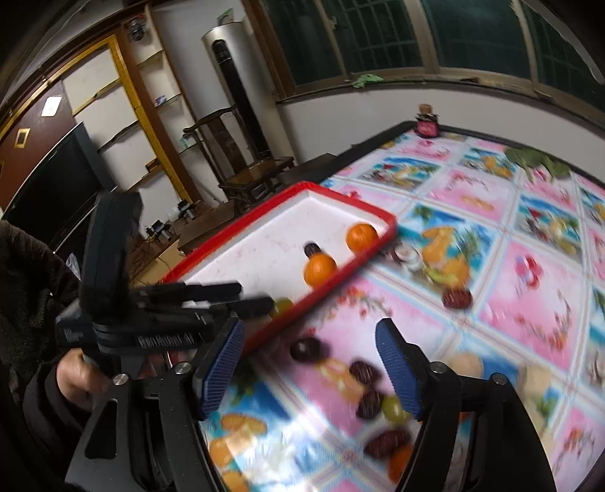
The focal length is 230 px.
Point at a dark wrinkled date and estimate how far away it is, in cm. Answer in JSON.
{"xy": [368, 409], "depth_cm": 13.8}
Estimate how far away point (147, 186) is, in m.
1.549
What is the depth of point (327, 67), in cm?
130.6
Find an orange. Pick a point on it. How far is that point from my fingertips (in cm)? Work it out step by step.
Where the fingertips would meet: at (310, 325), depth ≈ 12.9 cm
Orange: at (362, 236), depth ≈ 24.5 cm
Ahead = object depth - fingertip depth = 24.5 - 12.9 = 11.6 cm
Right of the fingertips ≈ 5.6 cm
Down from the fingertips ≈ -6.2 cm
Total distance = √(ahead² + right² + down²) = √(11.6² + 5.6² + (-6.2)²) = 14.3 cm
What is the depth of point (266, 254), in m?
0.319
